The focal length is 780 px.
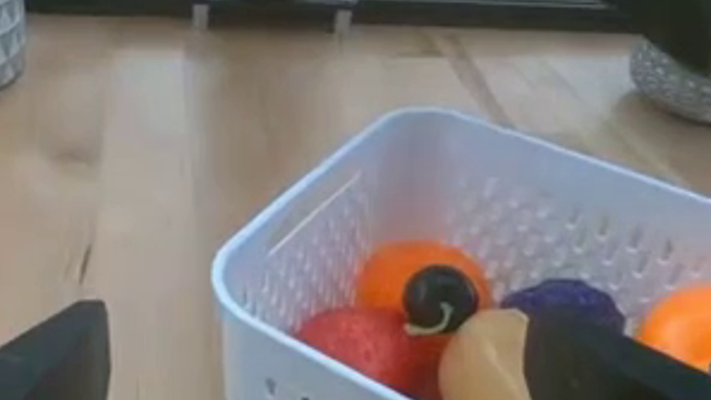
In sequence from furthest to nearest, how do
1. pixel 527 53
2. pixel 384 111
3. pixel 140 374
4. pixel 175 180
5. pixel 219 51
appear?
pixel 527 53 → pixel 219 51 → pixel 384 111 → pixel 175 180 → pixel 140 374

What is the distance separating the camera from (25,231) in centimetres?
34.6

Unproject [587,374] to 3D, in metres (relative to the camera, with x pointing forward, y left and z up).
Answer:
(0.094, -0.027, -0.020)

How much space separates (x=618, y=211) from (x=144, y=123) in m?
0.27

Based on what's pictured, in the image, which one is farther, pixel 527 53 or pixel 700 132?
pixel 527 53

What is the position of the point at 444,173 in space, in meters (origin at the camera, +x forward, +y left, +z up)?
(0.324, -0.035, 0.011)

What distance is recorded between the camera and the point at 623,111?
549 mm

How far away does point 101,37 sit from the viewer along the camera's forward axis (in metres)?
0.54

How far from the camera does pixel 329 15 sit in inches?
23.33

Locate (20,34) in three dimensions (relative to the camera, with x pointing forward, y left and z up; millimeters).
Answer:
(456, 207, 102)

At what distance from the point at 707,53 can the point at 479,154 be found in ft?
0.43

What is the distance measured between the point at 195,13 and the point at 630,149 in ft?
1.02

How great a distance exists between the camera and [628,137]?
1.692 ft

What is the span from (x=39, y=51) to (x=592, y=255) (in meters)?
0.38

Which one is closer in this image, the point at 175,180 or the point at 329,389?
the point at 329,389

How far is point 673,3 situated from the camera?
0.637ft

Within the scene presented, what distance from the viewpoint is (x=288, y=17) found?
0.59 metres

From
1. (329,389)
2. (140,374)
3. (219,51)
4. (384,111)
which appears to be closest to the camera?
(329,389)

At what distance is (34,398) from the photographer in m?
0.07

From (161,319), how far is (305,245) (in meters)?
0.09

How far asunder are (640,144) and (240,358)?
0.37m

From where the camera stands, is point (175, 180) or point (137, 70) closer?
point (175, 180)

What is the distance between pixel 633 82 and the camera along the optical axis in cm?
56.5
